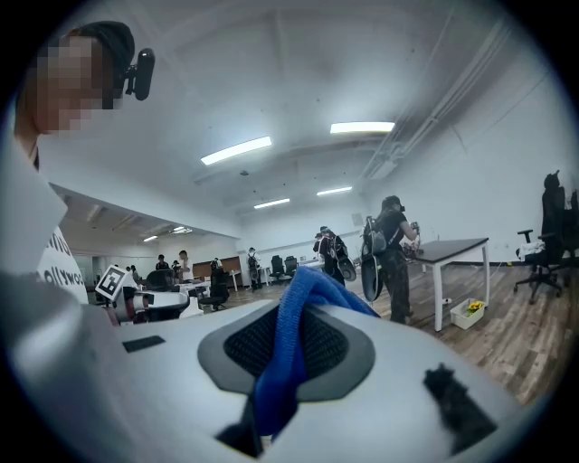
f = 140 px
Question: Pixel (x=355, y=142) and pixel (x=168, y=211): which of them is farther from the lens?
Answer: Pixel (x=355, y=142).

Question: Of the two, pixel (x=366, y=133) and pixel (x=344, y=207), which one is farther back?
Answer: Pixel (x=344, y=207).

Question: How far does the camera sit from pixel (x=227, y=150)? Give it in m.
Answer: 1.87 m.

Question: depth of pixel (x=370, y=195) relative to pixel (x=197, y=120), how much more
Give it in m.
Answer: 3.32 m.

